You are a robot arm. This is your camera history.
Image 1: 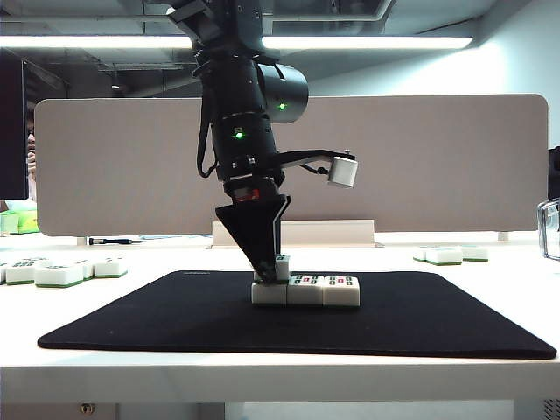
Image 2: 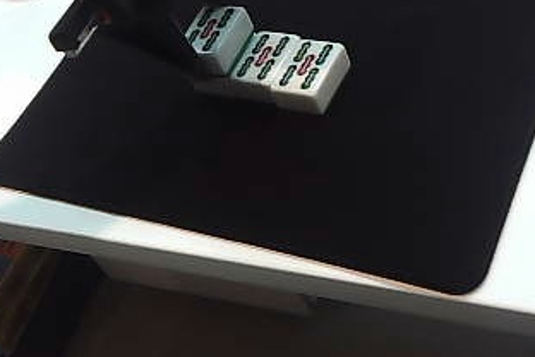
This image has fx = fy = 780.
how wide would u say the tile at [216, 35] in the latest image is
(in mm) 36 millimetres
